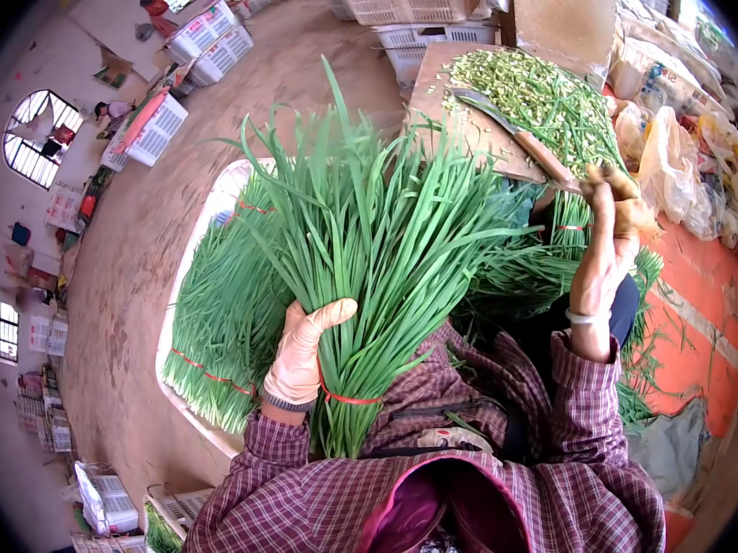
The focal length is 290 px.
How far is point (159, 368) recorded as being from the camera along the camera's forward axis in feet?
1.926

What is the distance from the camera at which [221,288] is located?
53.9 centimetres

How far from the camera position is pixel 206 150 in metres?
1.390

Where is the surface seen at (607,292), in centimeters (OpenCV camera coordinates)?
(20.8, 1.3, 18.3)

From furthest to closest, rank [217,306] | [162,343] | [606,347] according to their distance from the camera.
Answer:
[162,343] > [217,306] > [606,347]

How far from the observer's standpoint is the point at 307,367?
0.295 m

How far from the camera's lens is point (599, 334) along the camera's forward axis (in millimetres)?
197

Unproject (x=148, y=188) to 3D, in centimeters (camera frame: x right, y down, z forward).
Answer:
(-177.5, -71.6, 169.3)

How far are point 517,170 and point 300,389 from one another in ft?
1.479

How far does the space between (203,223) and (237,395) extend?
0.470 meters

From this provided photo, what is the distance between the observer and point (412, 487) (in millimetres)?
193

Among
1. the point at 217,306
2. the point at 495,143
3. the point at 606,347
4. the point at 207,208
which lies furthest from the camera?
the point at 207,208

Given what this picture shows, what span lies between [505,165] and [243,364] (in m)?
0.601

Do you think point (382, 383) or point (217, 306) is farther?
point (217, 306)

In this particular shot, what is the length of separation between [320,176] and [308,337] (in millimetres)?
167

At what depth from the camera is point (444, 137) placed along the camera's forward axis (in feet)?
0.905

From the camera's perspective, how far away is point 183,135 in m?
1.597

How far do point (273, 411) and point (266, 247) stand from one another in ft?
0.635

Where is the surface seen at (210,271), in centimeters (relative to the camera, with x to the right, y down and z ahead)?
(-36.8, -1.1, 58.7)

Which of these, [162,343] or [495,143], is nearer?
[495,143]

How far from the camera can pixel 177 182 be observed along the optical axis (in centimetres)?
143.9

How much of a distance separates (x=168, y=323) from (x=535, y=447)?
853mm
